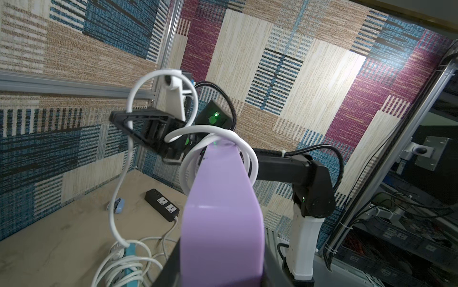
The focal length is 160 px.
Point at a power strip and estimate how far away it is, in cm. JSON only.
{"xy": [155, 198], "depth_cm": 64.8}
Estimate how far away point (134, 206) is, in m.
0.618
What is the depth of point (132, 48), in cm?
57.1
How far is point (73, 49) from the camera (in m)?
0.404
